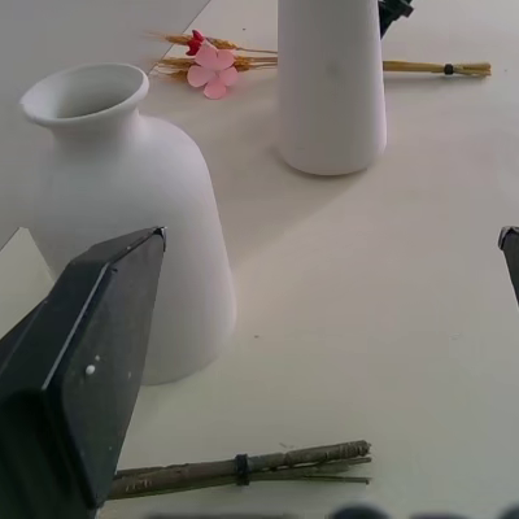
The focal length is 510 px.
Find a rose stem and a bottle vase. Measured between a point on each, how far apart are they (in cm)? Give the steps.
Rose stem: pixel (243, 467), depth ~ 21.0 cm
Bottle vase: pixel (187, 247), depth ~ 22.4 cm
Gap across the image ~ 9.4 cm
Depth gap = 22.4 - 21.0 = 1.4 cm
Straight-line distance = sqrt(gap across the image**2 + depth gap**2) = sqrt(9.4**2 + 1.4**2) = 9.5 cm
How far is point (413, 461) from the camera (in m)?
0.214
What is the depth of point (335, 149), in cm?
34.7
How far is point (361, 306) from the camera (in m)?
0.277
